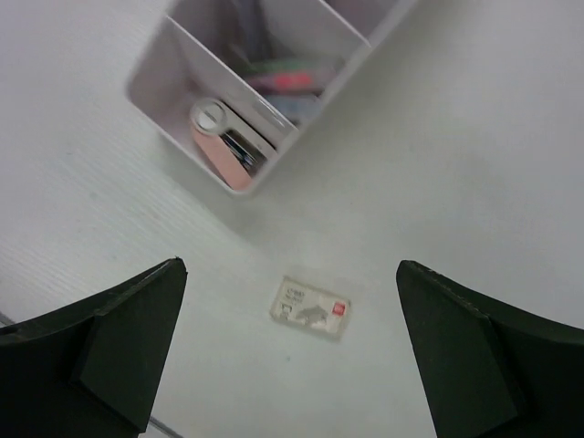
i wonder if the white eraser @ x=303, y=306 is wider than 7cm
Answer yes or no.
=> no
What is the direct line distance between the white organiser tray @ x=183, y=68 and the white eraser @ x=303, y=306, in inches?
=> 7.3in
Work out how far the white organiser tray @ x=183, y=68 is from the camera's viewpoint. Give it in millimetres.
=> 238mm
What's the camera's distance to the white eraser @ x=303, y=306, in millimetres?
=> 265mm
